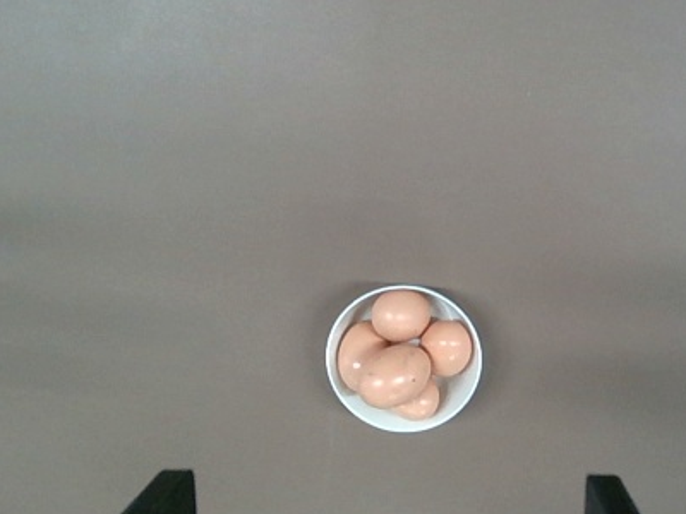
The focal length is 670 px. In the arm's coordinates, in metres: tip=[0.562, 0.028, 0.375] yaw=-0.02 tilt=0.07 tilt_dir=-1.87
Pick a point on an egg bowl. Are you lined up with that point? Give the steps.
Egg bowl: at (457, 389)
Spot straight below the gripper: (430, 236)
Offset right in the image ≈ 0.020 m
Offset up in the image ≈ -0.117 m
Image right, in the arm's axes = (cos(yaw), sin(yaw)) = (cos(-0.02), sin(-0.02)) = (1.000, -0.020)
Image up, in the arm's axes = (-sin(yaw), cos(yaw)) = (0.020, 1.000)
Move = offset right · image right + offset up · image up = 0.020 · (1.000, -0.020) + (-0.117) · (0.020, 1.000) = (0.018, -0.117) m
Target = tip + move = (0.562, 0.028) + (0.018, -0.117) = (0.580, -0.089) m
Length of the move = √(0.018² + (-0.117)²) = 0.118 m
Lined up (within 0.02 m)? 0.118 ≥ 0.02, so no
